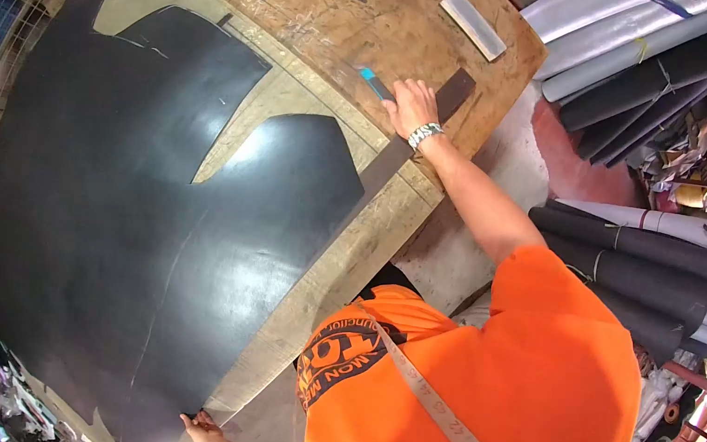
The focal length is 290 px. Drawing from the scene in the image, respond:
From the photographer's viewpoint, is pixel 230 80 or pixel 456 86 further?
pixel 456 86

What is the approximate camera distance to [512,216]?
348 mm

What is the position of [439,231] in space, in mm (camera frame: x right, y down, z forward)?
(438, 57, 1413)

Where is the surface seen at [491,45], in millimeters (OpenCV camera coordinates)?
(313, -397, 504)

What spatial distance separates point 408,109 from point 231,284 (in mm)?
446

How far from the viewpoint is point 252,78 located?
1.484 ft

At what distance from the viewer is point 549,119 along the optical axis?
144.4 centimetres

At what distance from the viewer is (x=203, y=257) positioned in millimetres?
485

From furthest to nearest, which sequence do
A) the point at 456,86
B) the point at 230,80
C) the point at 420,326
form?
the point at 456,86 > the point at 230,80 > the point at 420,326

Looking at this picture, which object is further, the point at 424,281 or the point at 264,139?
the point at 424,281

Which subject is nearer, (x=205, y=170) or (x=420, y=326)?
(x=420, y=326)

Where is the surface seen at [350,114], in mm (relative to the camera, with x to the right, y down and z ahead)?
(-6, -192, 491)

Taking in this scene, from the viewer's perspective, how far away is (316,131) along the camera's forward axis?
49.2 cm

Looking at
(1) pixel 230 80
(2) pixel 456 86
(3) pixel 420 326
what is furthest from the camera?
(2) pixel 456 86

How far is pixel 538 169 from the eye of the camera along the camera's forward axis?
4.943 feet

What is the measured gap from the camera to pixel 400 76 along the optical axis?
0.514 m

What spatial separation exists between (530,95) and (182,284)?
1.970m

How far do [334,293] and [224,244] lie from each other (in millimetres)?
226

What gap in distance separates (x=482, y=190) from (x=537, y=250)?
12.3 centimetres

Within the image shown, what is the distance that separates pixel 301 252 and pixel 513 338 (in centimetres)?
39.2

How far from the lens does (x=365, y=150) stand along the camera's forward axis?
0.503 m

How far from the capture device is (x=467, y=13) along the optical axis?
486 mm

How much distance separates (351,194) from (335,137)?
0.108 meters
